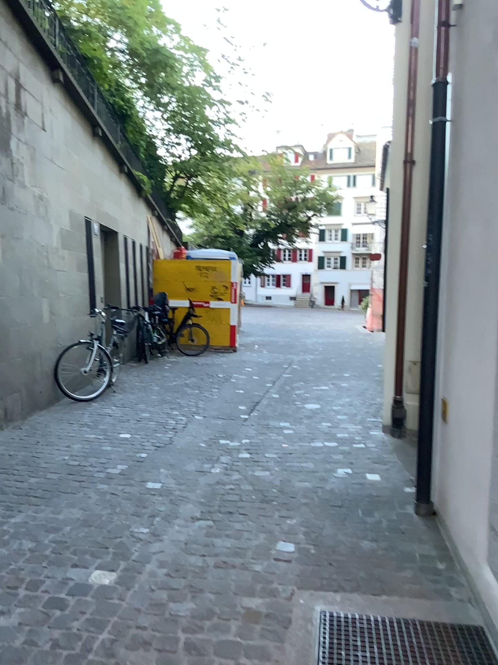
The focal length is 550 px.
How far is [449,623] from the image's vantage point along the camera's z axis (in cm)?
223

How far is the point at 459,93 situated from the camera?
2.86m

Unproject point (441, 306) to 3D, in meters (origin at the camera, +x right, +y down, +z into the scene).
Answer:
(1.08, -0.10, 3.11)

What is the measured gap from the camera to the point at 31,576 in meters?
2.49

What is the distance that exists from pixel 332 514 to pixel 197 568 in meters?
1.00

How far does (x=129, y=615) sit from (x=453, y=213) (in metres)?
2.50

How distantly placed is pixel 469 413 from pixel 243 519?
143 centimetres

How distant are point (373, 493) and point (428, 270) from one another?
1500 millimetres

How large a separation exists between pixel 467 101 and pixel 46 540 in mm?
3058

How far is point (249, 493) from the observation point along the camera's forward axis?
3.64 metres

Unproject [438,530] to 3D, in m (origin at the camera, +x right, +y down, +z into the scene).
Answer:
(1.05, 1.13, 3.05)

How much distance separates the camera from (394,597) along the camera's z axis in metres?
2.39

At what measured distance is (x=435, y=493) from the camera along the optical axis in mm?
3227

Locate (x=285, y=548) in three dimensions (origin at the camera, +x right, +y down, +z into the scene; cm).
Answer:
(19, 115, 285)

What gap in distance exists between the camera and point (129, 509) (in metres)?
3.30

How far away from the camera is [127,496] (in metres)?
3.50

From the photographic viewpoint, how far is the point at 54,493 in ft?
11.5
